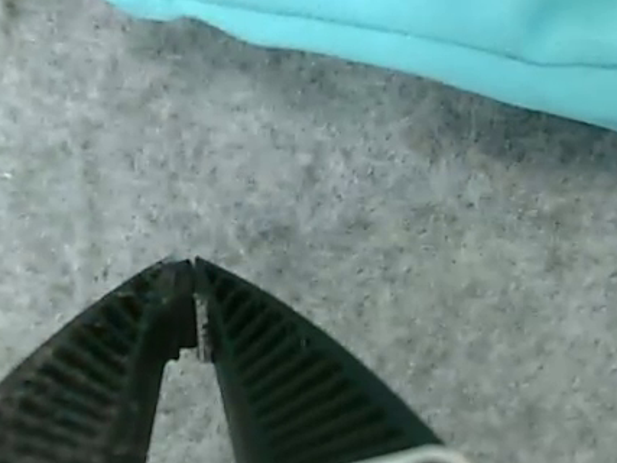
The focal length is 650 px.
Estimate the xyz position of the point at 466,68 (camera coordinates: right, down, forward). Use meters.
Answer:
(0.026, -0.027, 0.111)

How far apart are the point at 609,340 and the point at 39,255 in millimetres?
127

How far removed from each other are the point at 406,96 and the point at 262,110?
1.20 inches

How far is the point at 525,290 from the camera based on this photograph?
0.501ft

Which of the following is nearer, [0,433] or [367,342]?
[0,433]

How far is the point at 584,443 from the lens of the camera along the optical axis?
16.4 centimetres

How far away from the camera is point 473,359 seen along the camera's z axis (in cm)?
15.3

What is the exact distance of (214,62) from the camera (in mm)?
125

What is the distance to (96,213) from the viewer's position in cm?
12.6

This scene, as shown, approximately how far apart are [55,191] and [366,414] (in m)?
0.071

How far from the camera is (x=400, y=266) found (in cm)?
14.4

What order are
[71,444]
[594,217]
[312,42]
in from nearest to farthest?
[71,444], [312,42], [594,217]

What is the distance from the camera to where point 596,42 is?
0.110 metres

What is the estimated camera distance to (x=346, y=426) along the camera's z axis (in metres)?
0.092

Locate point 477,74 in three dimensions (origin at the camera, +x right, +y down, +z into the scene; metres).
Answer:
(0.028, -0.026, 0.112)

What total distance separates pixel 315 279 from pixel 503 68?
5.6 centimetres

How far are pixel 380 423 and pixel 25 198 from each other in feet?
0.254

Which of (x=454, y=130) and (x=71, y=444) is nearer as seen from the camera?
(x=71, y=444)

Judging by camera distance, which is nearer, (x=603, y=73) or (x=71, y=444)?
(x=71, y=444)

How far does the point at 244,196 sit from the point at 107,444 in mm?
60

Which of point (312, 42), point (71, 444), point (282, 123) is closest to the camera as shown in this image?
point (71, 444)

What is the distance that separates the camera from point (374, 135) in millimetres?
137

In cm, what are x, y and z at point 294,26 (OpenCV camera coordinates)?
(-0.2, -3.3, 10.4)
